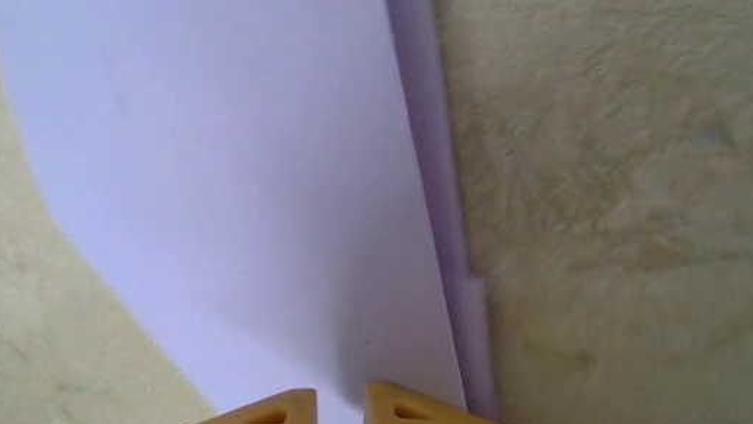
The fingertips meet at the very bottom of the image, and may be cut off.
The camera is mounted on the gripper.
Along the direction of approach, how far does the paper near (185, 15) lie ahead of the tips? (in millimeters) Tell me briefly.

About 19 millimeters.

What's the sideways correction so the jaws line up with the paper near (185, 15)? (in millimeters) Tell me briefly.

Approximately 24 millimeters left.

As the gripper's camera sees it, which way, up or down, to aim at the paper near (185, 15)? Tell me briefly.

Up from the camera's view.

